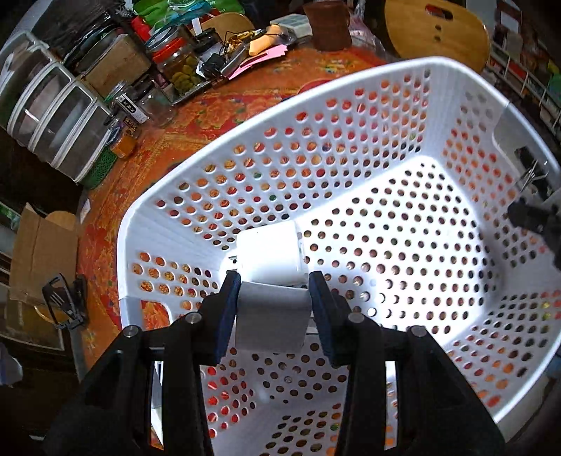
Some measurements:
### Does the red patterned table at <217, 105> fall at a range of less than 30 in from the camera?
Yes

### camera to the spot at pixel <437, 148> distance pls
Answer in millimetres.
175 mm

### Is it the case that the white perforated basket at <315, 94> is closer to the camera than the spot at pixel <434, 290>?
Yes

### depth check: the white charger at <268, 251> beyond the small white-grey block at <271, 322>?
Yes

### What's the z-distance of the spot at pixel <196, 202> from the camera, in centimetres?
16.0 cm

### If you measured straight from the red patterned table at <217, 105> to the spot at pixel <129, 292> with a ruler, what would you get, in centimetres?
39.0 cm

